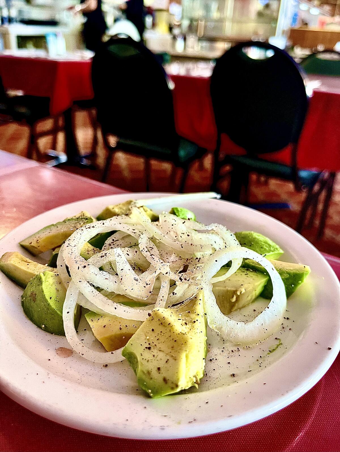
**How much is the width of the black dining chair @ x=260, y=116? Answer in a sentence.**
The width of the black dining chair @ x=260, y=116 is 39.4 cm.

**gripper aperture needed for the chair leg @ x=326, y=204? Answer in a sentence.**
From the image, the width of the chair leg @ x=326, y=204 is estimated at 3.0 cm.

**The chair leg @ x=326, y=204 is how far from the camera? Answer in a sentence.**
The depth of the chair leg @ x=326, y=204 is 270.4 cm.

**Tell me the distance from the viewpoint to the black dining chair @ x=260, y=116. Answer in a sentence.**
Along the camera's viewing axis, the black dining chair @ x=260, y=116 is 213.8 cm out.

